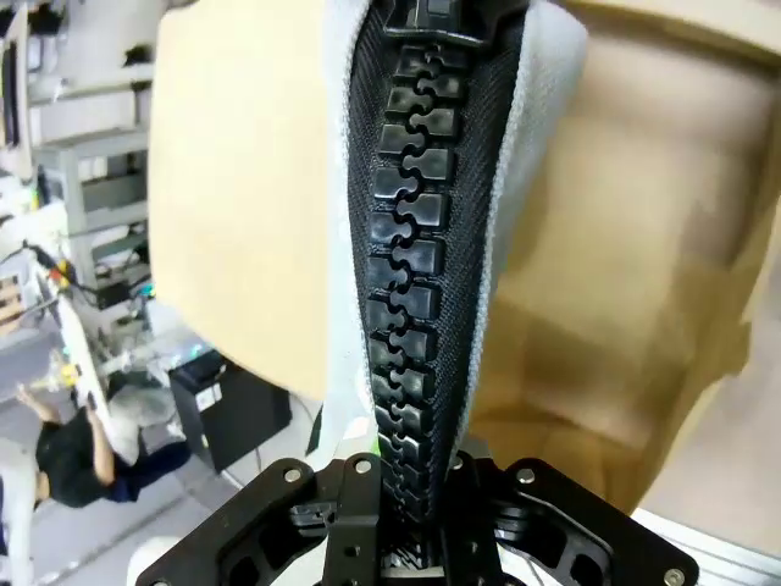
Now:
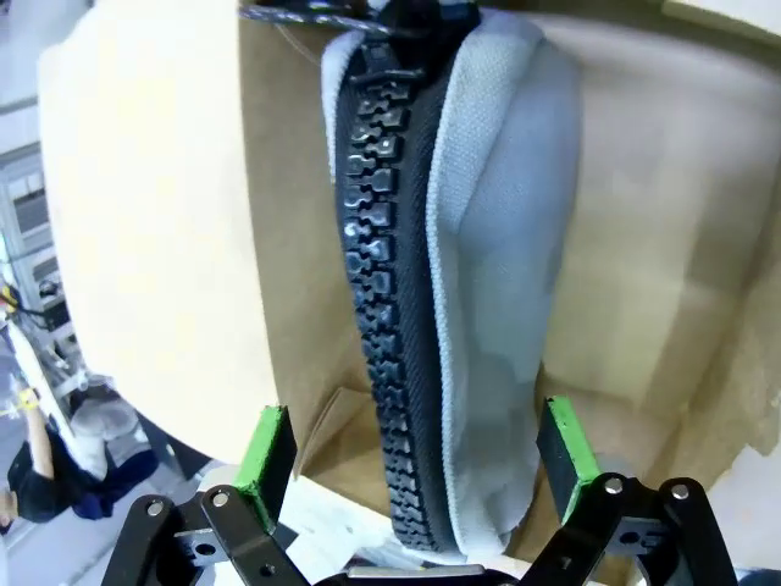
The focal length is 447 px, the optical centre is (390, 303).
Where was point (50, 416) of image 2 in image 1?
[89, 394]
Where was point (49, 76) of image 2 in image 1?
[170, 35]
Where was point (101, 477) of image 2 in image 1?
[132, 463]
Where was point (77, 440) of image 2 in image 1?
[113, 421]
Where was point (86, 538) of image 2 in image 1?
[106, 520]
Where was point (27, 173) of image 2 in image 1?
[95, 156]
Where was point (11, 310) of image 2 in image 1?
[64, 284]
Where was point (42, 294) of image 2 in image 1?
[96, 275]
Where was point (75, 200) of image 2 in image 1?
[182, 140]
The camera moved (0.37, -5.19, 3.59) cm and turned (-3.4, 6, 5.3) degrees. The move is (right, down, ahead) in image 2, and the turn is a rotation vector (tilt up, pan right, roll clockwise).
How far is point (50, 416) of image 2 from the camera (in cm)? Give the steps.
In image 1: (89, 394)
Lens distortion: too large to triangulate
Depth by eye ~ 154.4 cm
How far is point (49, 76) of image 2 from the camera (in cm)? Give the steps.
In image 1: (170, 35)
Lens distortion: too large to triangulate
Depth by eye ~ 18.0 cm
